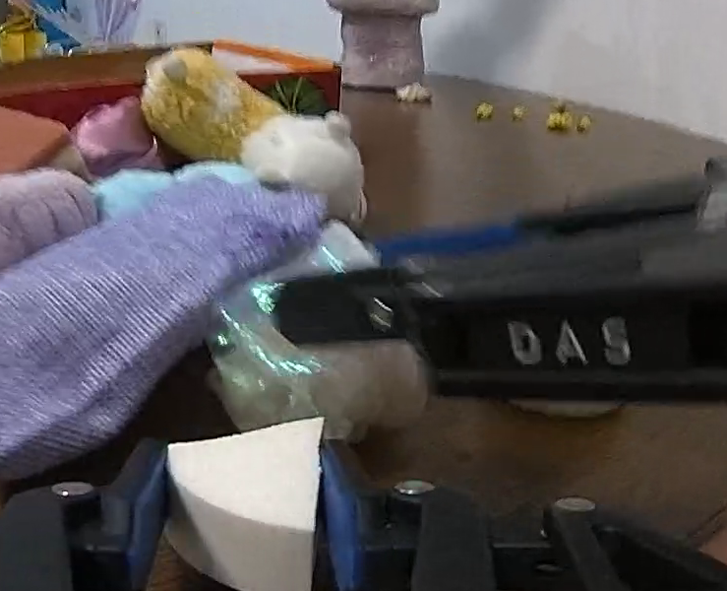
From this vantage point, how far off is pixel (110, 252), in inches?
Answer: 7.9 in
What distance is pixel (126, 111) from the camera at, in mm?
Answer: 368 mm
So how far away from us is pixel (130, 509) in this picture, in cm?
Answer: 10.7 cm
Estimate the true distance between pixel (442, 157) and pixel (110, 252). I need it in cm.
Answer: 37.5 cm
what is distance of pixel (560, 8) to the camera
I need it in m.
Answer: 0.866 m
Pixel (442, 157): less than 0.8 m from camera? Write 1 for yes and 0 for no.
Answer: 1
